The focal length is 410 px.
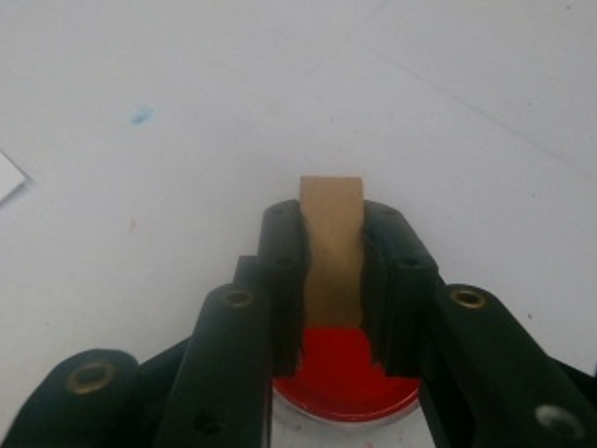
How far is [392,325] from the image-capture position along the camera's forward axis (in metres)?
0.08

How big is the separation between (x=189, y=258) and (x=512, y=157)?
0.541ft

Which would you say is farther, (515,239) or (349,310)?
(515,239)

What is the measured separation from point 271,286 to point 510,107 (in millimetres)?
198

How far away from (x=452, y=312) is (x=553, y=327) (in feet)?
0.43

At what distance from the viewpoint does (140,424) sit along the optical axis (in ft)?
0.20

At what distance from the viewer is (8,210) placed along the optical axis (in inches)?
6.89

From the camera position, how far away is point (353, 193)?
0.11m

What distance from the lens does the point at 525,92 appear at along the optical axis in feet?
0.73

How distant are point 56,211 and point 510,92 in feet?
0.78

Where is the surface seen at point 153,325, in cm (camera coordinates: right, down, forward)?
(-5.7, 4.0, 15.8)

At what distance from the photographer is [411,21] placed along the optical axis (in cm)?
24.3

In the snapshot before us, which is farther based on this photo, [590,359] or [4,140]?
[4,140]

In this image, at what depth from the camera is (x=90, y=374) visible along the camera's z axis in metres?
0.06

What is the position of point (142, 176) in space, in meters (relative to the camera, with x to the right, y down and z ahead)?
(-0.072, -0.022, 0.186)

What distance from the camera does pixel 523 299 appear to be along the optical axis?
0.17 meters

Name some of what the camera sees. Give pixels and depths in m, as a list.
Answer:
- tan block [333, 247]: 0.101 m
- red dish [346, 372]: 0.141 m

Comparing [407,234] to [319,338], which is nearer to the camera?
[407,234]
